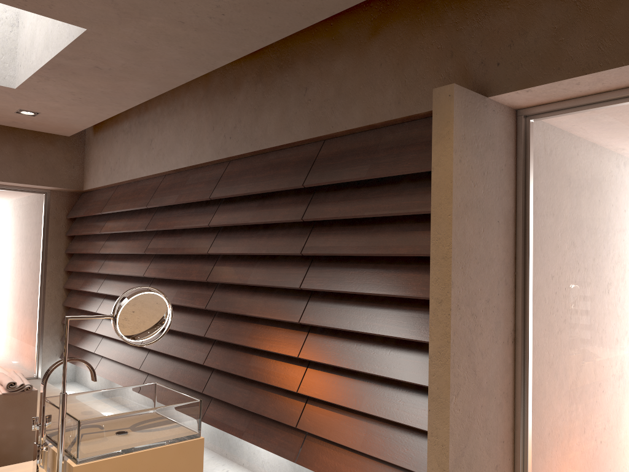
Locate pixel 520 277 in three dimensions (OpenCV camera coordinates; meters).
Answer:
(0.91, 0.18, 2.41)

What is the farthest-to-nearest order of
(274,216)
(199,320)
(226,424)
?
1. (199,320)
2. (226,424)
3. (274,216)

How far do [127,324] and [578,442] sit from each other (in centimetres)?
183

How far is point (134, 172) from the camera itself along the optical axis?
4.88 meters

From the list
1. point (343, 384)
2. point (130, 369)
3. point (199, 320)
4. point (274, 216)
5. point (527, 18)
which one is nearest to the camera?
point (527, 18)

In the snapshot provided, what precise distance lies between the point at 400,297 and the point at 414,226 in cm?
35

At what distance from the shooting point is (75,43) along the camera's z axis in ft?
10.2

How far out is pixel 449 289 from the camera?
6.88 feet

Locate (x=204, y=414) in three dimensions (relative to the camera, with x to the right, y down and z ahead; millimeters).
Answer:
(-744, 1211, 3697)

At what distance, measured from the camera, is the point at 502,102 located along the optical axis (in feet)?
7.77

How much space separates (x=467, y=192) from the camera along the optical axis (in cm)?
218

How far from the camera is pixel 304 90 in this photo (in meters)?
3.19

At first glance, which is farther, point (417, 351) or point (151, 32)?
point (151, 32)

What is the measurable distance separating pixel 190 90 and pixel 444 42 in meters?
2.34

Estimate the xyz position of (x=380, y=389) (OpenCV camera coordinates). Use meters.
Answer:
(0.32, 0.74, 2.62)

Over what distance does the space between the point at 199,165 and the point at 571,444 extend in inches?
119

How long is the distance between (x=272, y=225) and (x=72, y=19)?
1549 mm

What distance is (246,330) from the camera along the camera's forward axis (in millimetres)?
3434

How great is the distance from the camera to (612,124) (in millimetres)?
2191

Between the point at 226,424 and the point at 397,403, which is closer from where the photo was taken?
the point at 397,403

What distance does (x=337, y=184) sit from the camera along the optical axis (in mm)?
2990

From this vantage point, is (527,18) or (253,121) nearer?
(527,18)

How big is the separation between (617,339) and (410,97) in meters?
1.38
